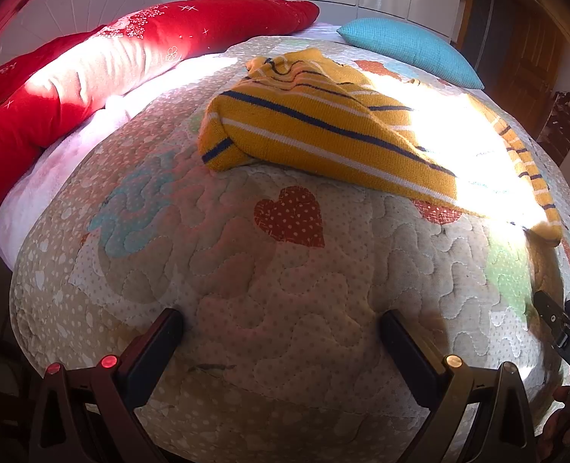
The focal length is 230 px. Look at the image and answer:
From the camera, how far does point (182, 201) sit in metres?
0.13

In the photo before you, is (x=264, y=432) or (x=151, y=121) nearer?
(x=264, y=432)

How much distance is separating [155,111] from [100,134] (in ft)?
0.27

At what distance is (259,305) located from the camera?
0.332ft

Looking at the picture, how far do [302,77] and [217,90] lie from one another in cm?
13.4

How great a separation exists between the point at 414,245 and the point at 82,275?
0.20m

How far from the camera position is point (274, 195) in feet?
0.47

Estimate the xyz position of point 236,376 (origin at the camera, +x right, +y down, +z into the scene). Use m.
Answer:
(-0.021, 0.062, 0.085)

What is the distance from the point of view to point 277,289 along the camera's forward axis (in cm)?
10.6

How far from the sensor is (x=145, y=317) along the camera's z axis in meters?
0.09

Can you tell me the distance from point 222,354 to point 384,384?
0.251 feet

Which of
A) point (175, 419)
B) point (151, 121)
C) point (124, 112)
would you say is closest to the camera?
point (175, 419)

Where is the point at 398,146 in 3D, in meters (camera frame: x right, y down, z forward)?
(0.074, -0.057, 0.133)

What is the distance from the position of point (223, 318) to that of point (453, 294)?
128mm

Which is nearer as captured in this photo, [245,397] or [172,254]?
[245,397]

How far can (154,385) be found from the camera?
64 millimetres

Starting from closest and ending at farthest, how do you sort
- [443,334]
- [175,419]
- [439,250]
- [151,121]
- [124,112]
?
[175,419] → [443,334] → [439,250] → [151,121] → [124,112]

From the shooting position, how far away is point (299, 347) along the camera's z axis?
93 mm

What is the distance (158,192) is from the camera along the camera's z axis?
0.14 m

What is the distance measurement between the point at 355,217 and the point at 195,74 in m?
0.35

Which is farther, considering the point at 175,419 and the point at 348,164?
the point at 348,164

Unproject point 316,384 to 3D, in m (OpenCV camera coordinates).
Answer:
(0.014, 0.066, 0.085)

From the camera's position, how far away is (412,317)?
102 mm
